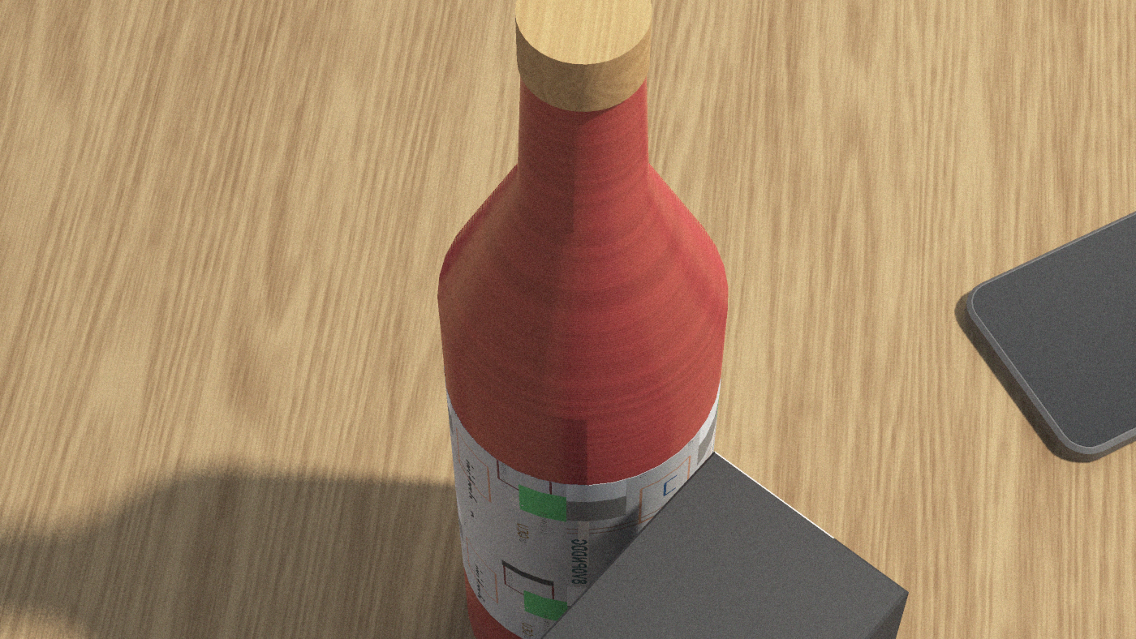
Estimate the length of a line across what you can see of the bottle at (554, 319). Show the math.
True size: about 7.4 cm
Opposite edges: (440, 319), (726, 319)
Size in pixels = 726 - 440 = 286 px
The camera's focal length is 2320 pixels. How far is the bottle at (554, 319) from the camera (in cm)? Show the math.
Distance from the camera = focal length * true size / size in pixels = 2320 * 7.4 / 286 = 60.0 cm
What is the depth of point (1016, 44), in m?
0.885
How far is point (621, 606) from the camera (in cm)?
58.4
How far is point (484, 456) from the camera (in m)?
0.626
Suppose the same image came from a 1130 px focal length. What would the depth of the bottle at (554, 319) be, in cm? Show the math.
Distance from the camera = focal length * true size / size in pixels = 1130 * 7.4 / 286 = 29.2 cm
